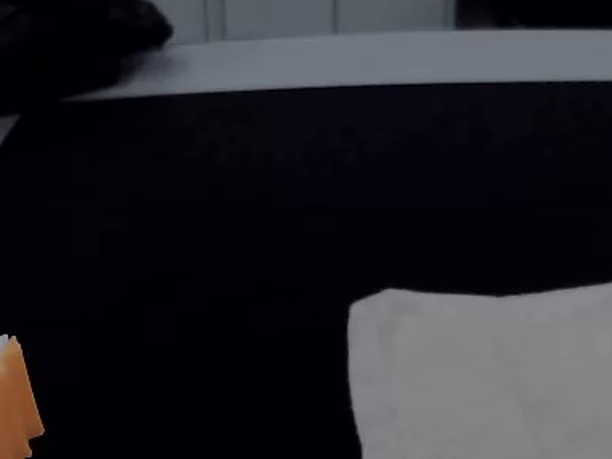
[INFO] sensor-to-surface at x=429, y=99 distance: 0.827 meters
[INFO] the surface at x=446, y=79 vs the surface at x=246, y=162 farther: the surface at x=446, y=79
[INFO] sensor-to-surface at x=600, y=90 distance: 0.844 meters
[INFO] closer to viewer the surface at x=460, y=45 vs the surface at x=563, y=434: the surface at x=563, y=434
